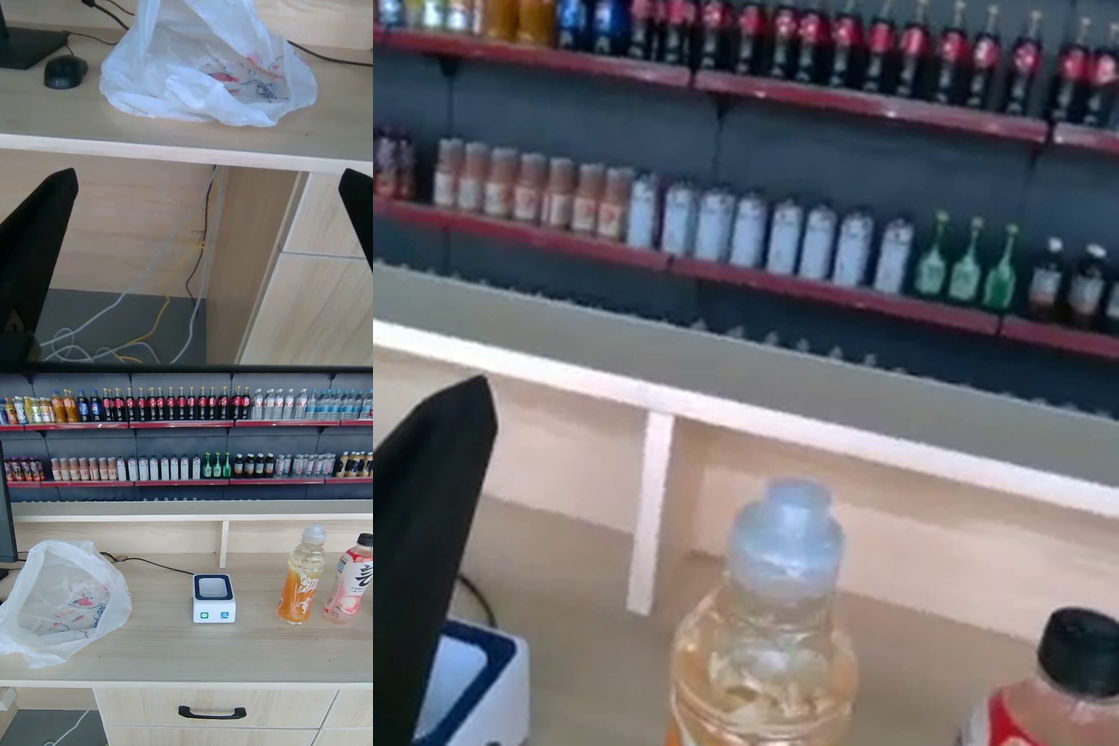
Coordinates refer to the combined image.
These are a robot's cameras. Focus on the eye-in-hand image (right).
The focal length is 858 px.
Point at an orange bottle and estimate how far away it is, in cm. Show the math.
Position in the image: (760, 697)
Endpoints: (672, 667), (857, 680)
Span in the image = sqrt((857 - 672)^2 + (680 - 667)^2) = 185 px
Real span: about 6.4 cm
Depth = focal length * real span / span in the image = 858 * 6.4 / 185 = 29.7 cm
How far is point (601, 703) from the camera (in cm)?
52.0
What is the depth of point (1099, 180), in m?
1.944
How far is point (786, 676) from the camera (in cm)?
27.8
